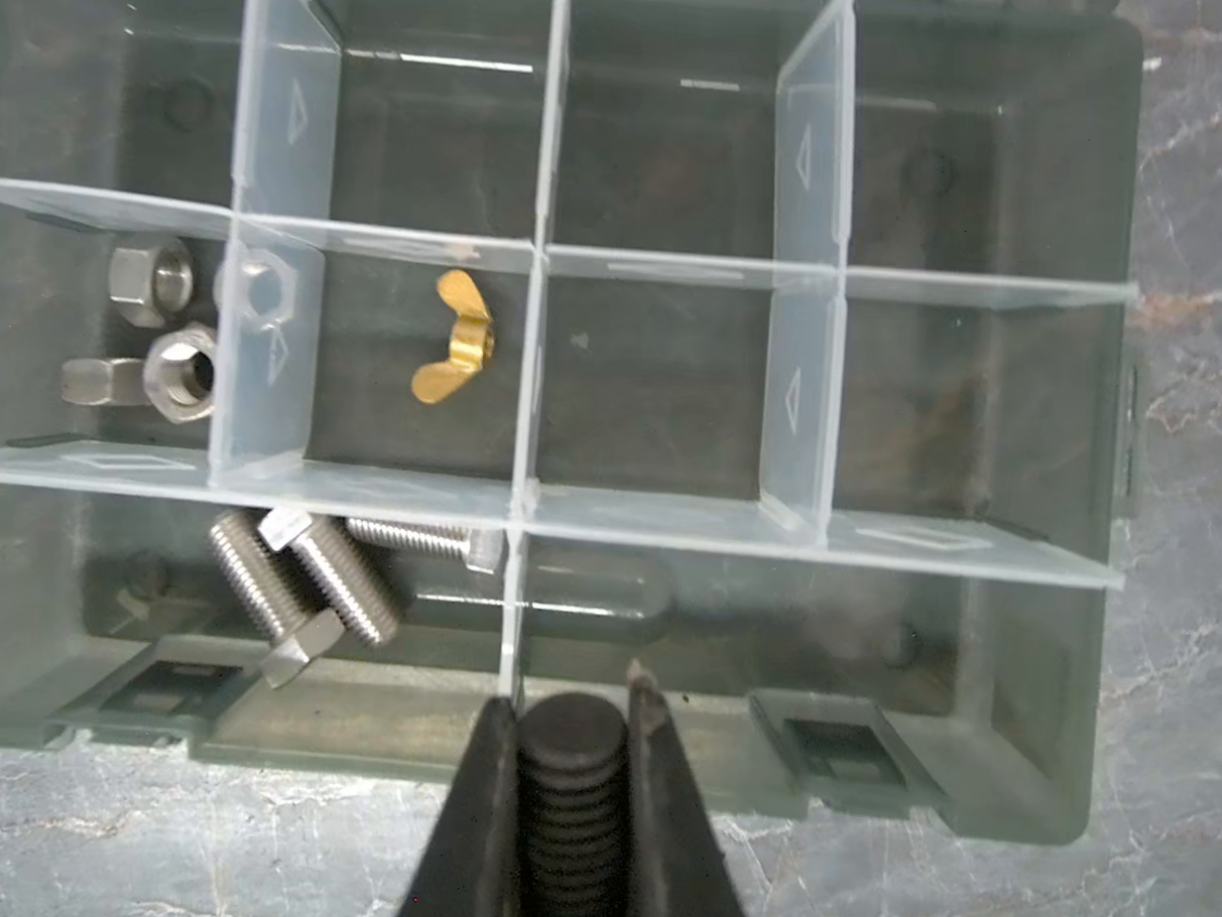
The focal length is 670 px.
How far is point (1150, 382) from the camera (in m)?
0.22
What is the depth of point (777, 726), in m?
0.20
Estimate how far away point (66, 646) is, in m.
0.21
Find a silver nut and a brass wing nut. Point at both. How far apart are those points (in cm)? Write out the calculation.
Silver nut: at (153, 269), depth ~ 19.5 cm
Brass wing nut: at (470, 347), depth ~ 20.0 cm
Difference in the image plane ~ 9.4 cm
Depth difference = 20.0 - 19.5 = 0.5 cm
Straight-line distance = sqrt(difference in the image plane**2 + depth difference**2) = sqrt(9.4**2 + 0.5**2) = 9.4 cm
